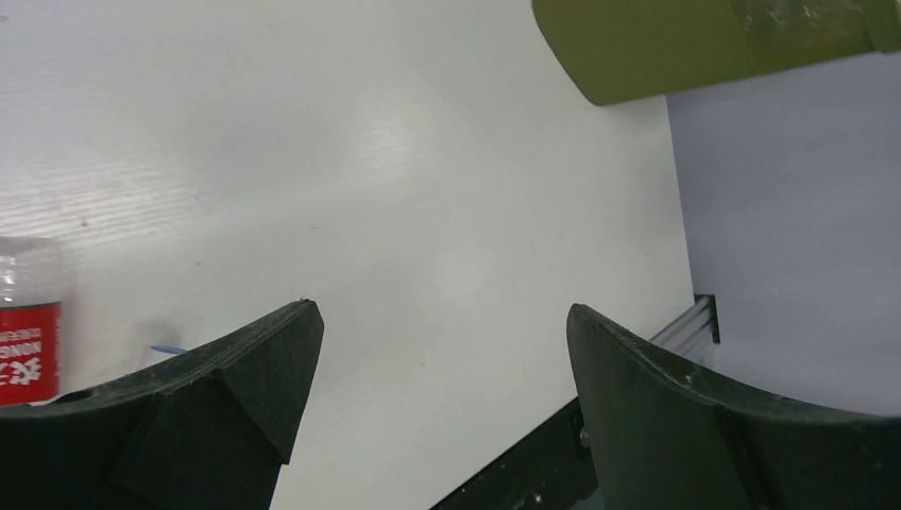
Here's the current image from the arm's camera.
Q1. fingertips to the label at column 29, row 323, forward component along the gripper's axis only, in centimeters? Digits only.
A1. 4.1

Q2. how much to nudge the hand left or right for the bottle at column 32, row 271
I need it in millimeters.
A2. 237 to the left

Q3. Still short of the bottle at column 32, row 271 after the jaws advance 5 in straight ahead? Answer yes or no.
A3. no

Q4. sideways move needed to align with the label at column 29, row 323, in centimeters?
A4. 22.0 to the left

